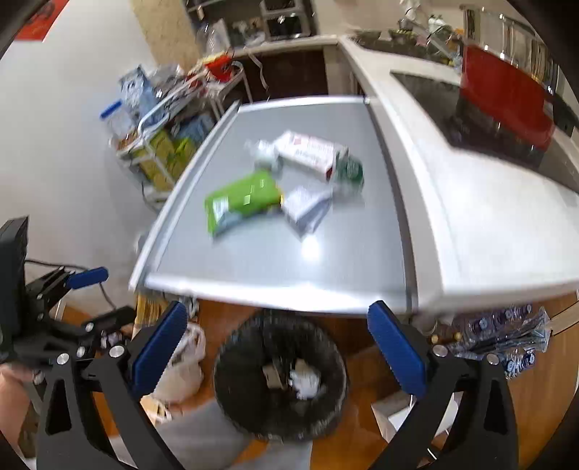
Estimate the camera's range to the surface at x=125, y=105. Approximately 0.51 m.
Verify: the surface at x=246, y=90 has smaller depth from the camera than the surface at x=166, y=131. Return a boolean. False
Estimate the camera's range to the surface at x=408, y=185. Approximately 0.17 m.
